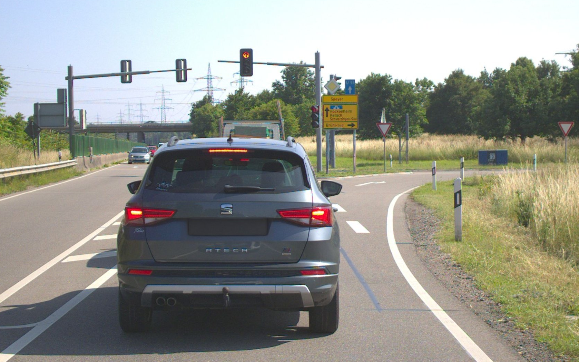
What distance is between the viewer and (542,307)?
1150 centimetres

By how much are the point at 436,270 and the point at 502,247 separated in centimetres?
246

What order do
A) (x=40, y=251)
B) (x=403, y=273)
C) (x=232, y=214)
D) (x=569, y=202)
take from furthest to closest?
(x=569, y=202) > (x=40, y=251) > (x=403, y=273) > (x=232, y=214)

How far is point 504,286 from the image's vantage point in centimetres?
1318

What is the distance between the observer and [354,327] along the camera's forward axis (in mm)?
10074

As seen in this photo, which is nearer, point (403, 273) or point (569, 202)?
point (403, 273)

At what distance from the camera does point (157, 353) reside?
8.93m

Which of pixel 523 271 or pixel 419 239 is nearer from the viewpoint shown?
pixel 523 271

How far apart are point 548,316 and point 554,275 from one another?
4.07 m

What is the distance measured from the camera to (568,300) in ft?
39.7

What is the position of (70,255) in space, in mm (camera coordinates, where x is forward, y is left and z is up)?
(16586, 3068, -1035)

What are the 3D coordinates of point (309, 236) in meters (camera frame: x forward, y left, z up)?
(9.09, -0.15, -0.42)

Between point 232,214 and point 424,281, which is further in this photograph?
point 424,281

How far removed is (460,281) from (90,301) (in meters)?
4.75

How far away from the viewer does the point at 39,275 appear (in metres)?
13.9

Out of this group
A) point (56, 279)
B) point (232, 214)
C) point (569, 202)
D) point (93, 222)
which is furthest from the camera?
point (93, 222)

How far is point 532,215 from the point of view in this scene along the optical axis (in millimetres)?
23065

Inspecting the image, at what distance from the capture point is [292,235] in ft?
29.4

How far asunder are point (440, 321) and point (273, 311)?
2.29 meters

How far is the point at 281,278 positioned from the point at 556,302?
12.4ft

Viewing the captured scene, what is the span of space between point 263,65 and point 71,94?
1109 cm

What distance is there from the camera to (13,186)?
3900cm

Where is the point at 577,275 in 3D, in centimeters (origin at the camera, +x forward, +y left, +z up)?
(1526, -372, -122)
